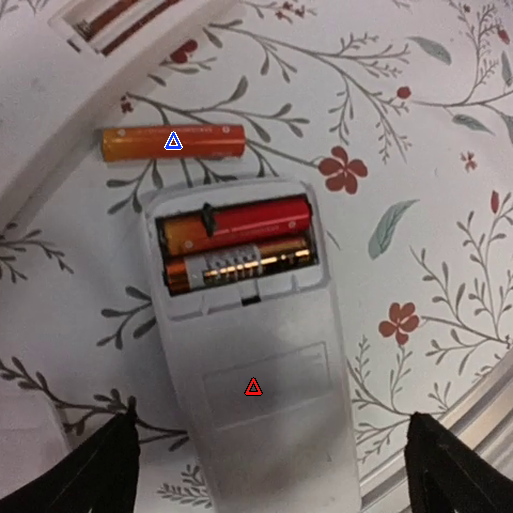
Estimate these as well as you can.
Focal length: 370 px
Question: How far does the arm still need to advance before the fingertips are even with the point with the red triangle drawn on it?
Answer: Around 1.2 centimeters.

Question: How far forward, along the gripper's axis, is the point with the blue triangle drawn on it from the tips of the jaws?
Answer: Around 4.1 centimeters.

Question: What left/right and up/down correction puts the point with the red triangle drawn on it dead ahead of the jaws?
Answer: Left 0.6 centimeters, up 0.9 centimeters.

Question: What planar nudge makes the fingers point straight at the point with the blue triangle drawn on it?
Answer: Left 2.9 centimeters, up 7.3 centimeters.

